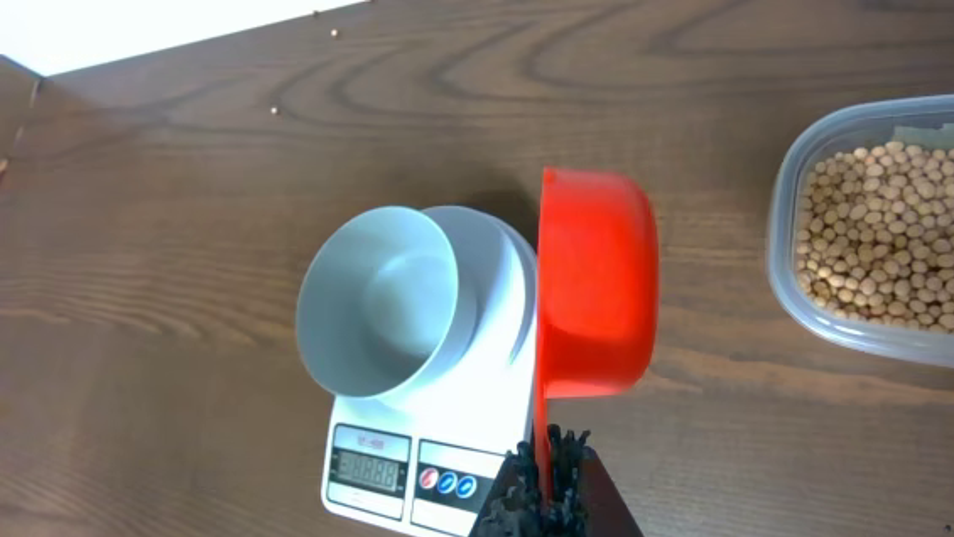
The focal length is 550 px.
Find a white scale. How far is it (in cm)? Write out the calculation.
Position in the image: (417, 444)
Edge pixels: (381, 525), (517, 233)
Size in pixels = sqrt((517 - 381)**2 + (525 - 233)**2) = 322 px
Real size ~ 21.5 cm
Depth = focal length * real size / size in pixels = 550 * 21.5 / 322 = 36.7 cm
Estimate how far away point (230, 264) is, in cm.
51.7
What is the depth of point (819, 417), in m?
0.293
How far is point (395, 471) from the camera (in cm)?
36.6
